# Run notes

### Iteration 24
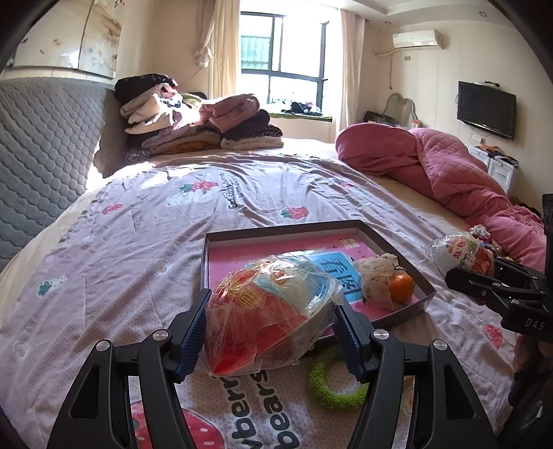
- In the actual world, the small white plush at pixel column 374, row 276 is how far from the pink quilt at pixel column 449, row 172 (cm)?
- 64.5cm.
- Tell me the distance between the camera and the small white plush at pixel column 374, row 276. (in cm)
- 25.5cm.

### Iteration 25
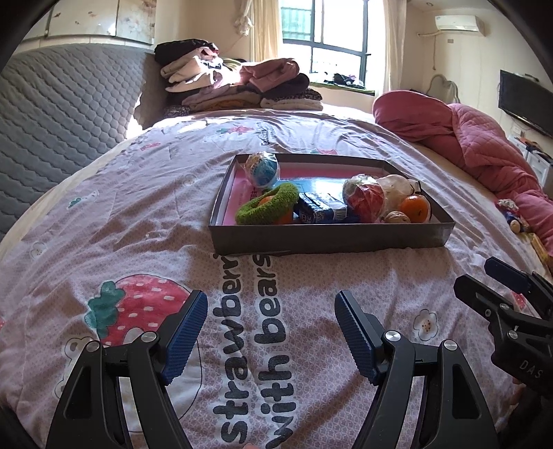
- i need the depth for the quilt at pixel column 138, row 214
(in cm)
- 25.4cm.
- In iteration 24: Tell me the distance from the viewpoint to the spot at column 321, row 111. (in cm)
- 307.1cm.
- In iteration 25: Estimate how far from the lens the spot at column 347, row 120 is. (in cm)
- 78.7cm.
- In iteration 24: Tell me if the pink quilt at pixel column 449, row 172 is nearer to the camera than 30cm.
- Nope.
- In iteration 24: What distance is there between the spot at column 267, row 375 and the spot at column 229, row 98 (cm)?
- 129.1cm.
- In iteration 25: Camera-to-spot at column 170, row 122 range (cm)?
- 76.4cm.
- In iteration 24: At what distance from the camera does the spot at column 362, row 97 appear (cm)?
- 251.4cm.
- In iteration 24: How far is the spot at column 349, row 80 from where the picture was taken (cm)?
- 226.5cm.
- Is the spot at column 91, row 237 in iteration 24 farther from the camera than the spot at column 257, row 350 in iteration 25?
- Yep.
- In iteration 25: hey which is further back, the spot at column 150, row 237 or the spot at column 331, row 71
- The spot at column 331, row 71.
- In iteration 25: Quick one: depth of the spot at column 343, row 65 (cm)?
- 251.5cm.
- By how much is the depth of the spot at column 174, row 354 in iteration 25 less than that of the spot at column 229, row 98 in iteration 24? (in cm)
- 96.5cm.
